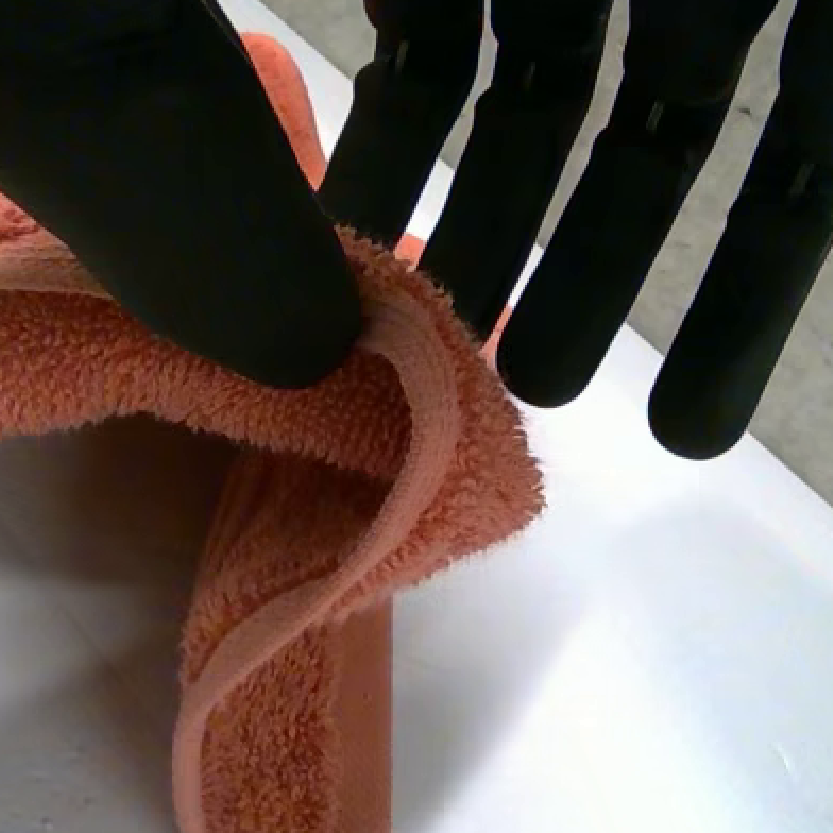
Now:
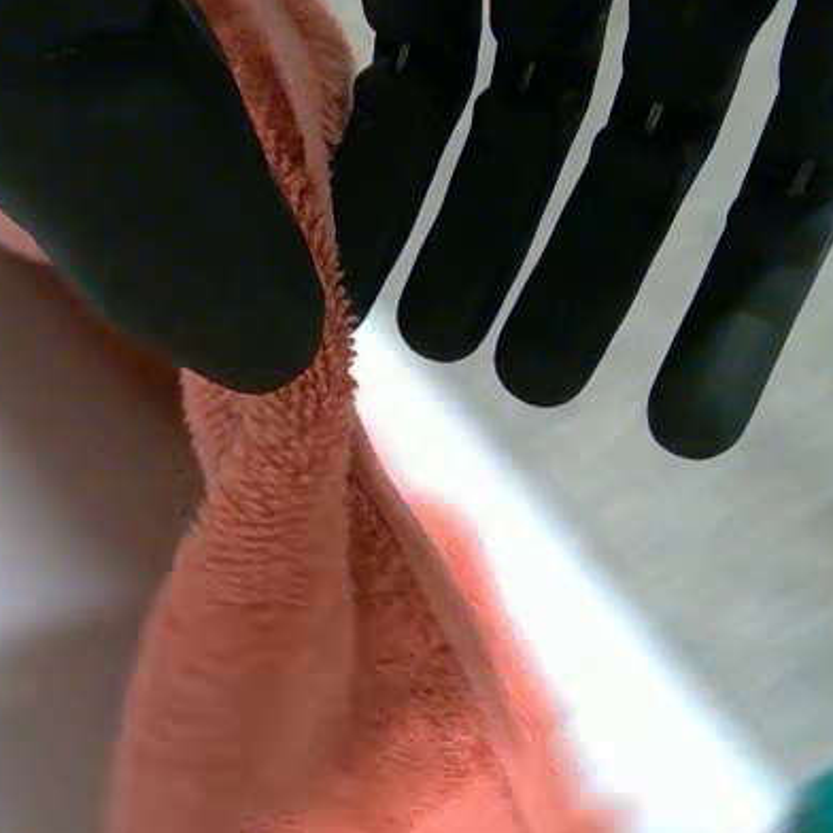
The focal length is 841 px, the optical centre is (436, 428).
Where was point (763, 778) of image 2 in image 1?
out of view
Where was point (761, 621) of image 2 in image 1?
out of view
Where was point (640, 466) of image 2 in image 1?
[826, 340]
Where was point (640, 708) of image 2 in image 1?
out of view
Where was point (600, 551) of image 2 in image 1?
[791, 432]
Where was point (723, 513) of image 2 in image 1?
out of view
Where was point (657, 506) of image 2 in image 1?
out of view
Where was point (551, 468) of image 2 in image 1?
hidden
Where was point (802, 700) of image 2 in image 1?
out of view
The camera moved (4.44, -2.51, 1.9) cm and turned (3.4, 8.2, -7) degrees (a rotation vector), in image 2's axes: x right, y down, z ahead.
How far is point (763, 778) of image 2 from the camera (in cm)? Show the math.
Match in image 1: out of view, so can't triangulate
Depth by eye: about 58.2 cm
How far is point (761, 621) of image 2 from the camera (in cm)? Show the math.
Match in image 1: out of view, so can't triangulate
Depth by eye: about 57.7 cm
